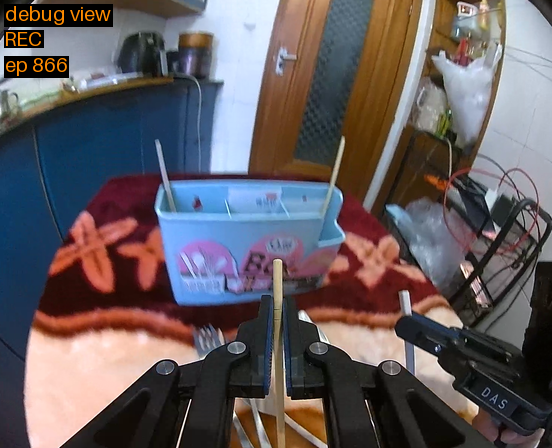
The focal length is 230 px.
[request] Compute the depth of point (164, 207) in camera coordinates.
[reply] 7.6 in.
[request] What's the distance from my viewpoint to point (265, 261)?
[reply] 8.6 in.
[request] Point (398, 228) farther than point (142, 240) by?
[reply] 11.0 in.
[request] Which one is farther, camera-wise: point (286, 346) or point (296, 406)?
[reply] Point (296, 406).
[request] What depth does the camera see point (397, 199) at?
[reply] 33.4 in.
